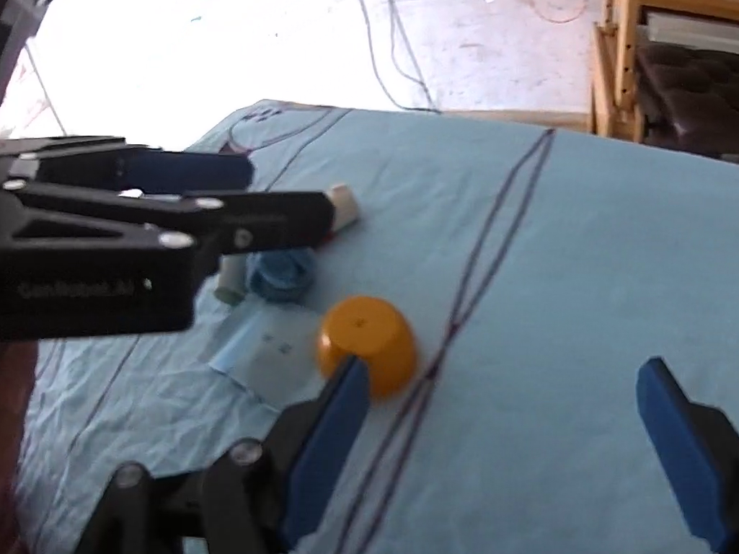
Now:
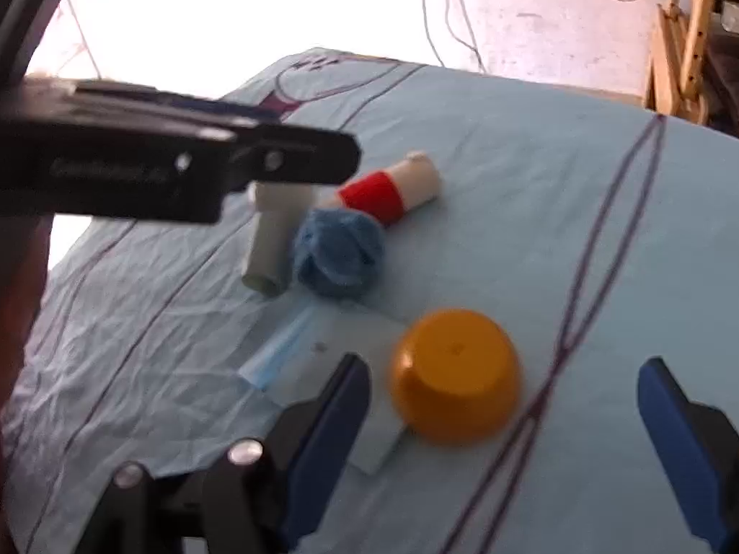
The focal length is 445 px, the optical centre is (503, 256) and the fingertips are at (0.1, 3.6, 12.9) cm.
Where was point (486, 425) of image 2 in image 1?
[391, 386]
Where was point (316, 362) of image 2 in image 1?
[265, 348]
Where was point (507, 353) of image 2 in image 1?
[397, 325]
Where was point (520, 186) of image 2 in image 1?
[424, 203]
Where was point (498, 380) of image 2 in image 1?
[389, 343]
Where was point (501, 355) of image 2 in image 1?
[394, 326]
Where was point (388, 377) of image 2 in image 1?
[315, 355]
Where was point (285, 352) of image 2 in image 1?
[242, 344]
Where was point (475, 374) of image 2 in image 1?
[373, 340]
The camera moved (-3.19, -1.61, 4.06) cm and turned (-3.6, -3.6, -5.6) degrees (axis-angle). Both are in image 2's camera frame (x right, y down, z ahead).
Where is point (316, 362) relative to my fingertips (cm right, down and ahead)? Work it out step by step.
Match in image 1: (265, 348)
Lens distortion: large, but it has little effect on this depth
Corrected for the turn = (265, 348) rotated by (3.6, 3.6, 5.6) degrees = (296, 296)
Shift in y = 296 - 362 = -66 px
Pixels from centre = 296 - 256 = 40 px
Depth = (focal length · move down - pixels from centre · move ahead) / shift = (445 · (-1.61) - 40 · 4.06) / (-66) = (-716.45 - 162.4) / (-66) = -878.85 / (-66) = 13.3 cm
Right of the camera ≈ -6.1 cm
Down from the camera ≈ 3.5 cm
From the fingertips = (right, down, depth) - fingertips = (-6.1, 3.5, 13.3) - (0.1, 3.6, 12.9) = (-6.2, -0.1, 0.4) cm
Between the fingers? no
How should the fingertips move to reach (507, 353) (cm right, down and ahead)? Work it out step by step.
Match in image 1: (397, 325)
Lens distortion: small
Corrected for the turn = (397, 325) rotated by (3.6, 3.6, 5.6) degrees = (422, 287)
Shift in x = 422 - 507 = -85 px
Pixels from centre = 422 - 503 = -81 px
Depth = (focal length · move right - pixels from centre · move ahead) / shift = (445 · (-3.19) - (-81) · 4.06) / (-85) = (-1419.55 - (-328.86)) / (-85) = -1090.69 / (-85) = 12.8 cm
Right of the camera = (x - centre x) · depth / focal length = (507 - 503) · 12.8 / 445 = 0.1 cm
Down from the camera = (y - centre y) · depth / focal length = (353 - 256) · 12.8 / 445 = 2.8 cm
From the fingertips = (right, down, depth) - fingertips = (0.1, 2.8, 12.8) - (0.1, 3.6, 12.9) = (0.0, -0.8, -0.1) cm
Between the fingers? yes
